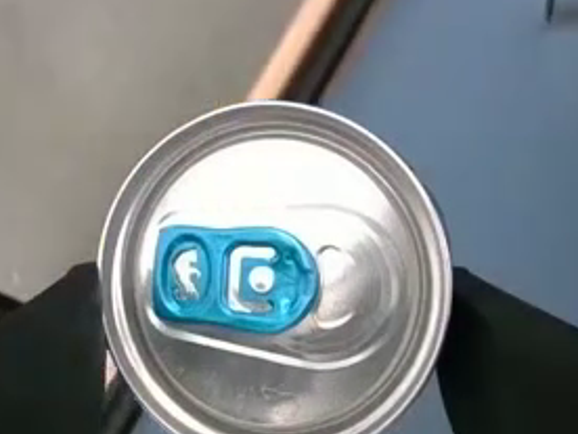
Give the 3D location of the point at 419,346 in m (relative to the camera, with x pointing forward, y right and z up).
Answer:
(0.095, 0.017, -0.017)

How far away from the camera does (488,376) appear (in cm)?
8.8

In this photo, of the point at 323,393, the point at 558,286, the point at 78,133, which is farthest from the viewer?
the point at 78,133

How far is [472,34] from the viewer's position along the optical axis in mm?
466

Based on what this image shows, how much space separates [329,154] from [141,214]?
2.9 cm

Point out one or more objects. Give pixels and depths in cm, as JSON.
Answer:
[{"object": "slim blue-and-silver can", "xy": [277, 279], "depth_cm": 9.8}]

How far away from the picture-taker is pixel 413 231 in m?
0.099

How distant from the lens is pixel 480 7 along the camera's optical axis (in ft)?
1.551

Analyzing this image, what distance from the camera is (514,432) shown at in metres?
0.083

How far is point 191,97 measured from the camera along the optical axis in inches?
56.99

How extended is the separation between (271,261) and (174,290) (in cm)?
1.5

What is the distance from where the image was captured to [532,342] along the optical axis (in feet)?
0.269

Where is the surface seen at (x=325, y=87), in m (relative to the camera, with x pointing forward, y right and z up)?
(0.470, 0.024, 0.090)

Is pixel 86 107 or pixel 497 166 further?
pixel 86 107

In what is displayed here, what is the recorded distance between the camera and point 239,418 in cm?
9.7

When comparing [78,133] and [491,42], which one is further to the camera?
[78,133]

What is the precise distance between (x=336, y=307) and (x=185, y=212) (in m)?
0.026

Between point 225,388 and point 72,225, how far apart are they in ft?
4.463
